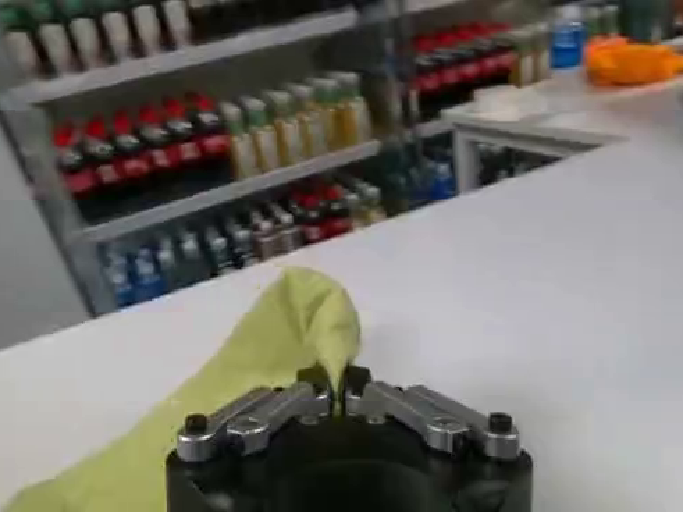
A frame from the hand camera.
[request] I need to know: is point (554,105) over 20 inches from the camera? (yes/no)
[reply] yes
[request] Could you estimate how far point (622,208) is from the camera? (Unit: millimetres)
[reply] Maybe 574 millimetres.
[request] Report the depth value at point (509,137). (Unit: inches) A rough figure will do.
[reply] 44 inches or so.
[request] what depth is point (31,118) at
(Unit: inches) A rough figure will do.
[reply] Maybe 43 inches.
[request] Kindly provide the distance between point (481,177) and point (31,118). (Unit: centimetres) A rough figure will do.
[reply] Approximately 134 centimetres.
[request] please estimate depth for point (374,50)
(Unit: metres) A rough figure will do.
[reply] About 1.27 metres.
